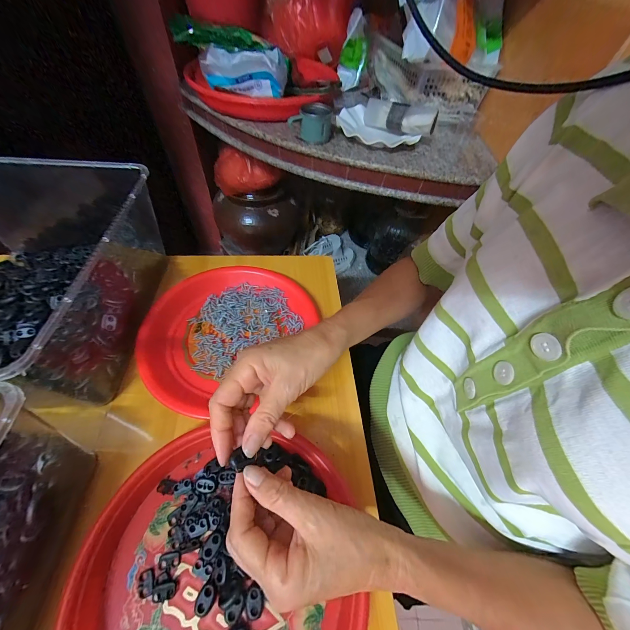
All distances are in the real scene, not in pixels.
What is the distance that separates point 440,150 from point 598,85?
0.458 metres

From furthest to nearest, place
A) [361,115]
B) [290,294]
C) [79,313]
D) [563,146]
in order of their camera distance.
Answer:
[361,115] → [290,294] → [79,313] → [563,146]

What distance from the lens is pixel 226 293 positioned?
0.420 m

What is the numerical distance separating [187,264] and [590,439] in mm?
505

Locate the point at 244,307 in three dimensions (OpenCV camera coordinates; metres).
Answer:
(-0.107, -0.011, 0.405)

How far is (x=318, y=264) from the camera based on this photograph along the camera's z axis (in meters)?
0.490

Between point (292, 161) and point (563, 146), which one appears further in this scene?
point (292, 161)

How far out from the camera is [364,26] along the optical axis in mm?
656

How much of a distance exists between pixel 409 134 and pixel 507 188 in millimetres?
422

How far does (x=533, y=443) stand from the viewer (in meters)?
0.170

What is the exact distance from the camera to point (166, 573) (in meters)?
0.240

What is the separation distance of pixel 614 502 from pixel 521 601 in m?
0.130

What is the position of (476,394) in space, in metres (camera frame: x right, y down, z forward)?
(0.136, 0.067, 0.227)

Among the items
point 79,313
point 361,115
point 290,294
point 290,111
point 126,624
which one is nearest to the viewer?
point 126,624

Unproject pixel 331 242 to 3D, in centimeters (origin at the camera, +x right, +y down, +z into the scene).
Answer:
(6.9, -29.9, 110.4)

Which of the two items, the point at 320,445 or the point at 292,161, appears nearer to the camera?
the point at 320,445

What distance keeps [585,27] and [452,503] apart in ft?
2.498

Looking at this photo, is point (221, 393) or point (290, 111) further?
point (290, 111)

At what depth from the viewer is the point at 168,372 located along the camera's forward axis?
13.14 inches

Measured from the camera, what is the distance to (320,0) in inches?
25.42

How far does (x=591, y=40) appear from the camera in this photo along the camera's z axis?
452 mm

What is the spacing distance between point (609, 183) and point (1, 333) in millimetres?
573

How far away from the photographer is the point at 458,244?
0.976 ft
